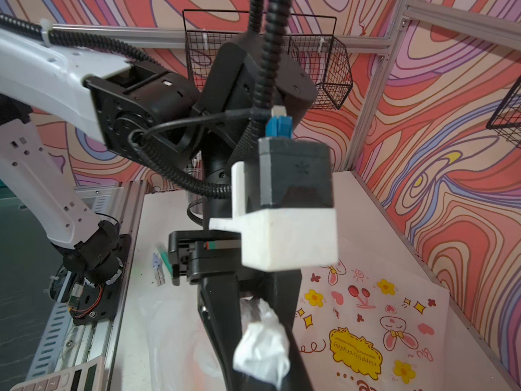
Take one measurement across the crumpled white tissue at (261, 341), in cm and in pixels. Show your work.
Actual span: about 1.7 cm
Endpoints: (240, 339), (289, 345)
Span in the image = sqrt((289 - 240)^2 + (345 - 339)^2) = 49 px
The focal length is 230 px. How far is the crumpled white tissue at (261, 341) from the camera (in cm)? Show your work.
Depth = focal length * actual span / span in the image = 230 * 1.7 / 49 = 8.0 cm
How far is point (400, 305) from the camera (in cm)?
51.9
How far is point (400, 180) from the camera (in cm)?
70.4
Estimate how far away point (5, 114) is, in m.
0.268
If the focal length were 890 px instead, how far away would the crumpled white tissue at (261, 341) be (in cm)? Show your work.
Depth = focal length * actual span / span in the image = 890 * 1.7 / 49 = 30.9 cm
